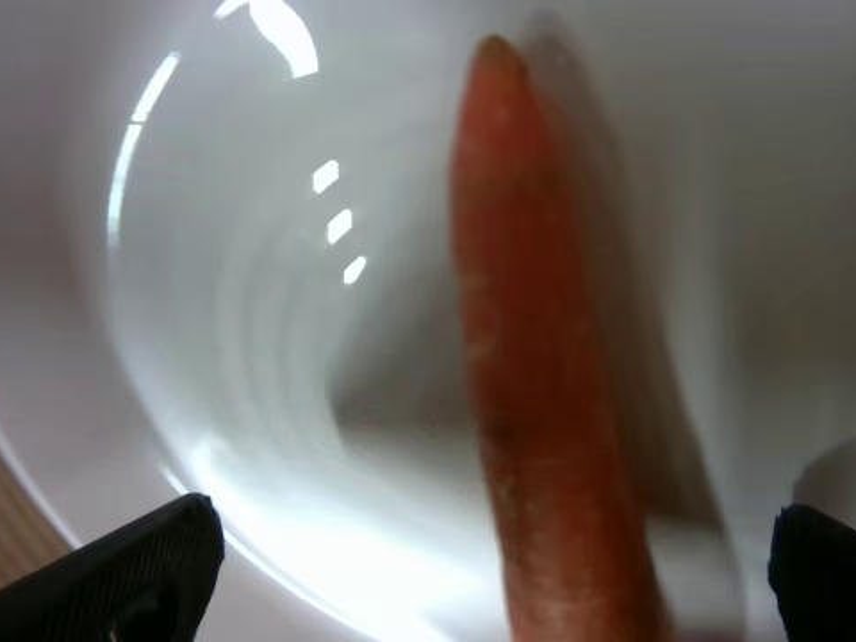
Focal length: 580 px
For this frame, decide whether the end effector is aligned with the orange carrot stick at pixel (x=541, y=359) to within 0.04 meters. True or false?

true

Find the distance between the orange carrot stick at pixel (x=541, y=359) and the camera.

about 0.089 meters

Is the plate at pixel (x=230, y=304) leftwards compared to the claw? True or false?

true

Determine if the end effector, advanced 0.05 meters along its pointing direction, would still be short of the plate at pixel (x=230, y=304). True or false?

false

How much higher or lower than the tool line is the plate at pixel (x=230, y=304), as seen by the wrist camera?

up 0.030 meters

